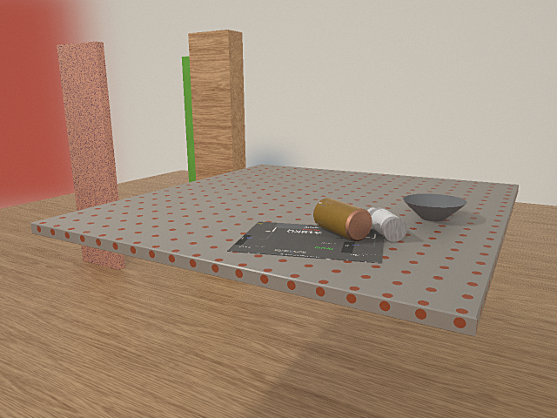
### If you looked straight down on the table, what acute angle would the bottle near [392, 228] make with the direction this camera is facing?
9 degrees

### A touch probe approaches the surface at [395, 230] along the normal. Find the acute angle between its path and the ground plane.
0 degrees

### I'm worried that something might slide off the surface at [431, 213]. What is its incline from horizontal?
44 degrees

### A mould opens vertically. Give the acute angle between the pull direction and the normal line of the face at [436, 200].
45 degrees

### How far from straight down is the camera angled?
76 degrees

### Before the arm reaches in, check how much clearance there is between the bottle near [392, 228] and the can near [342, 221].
0.5 inches

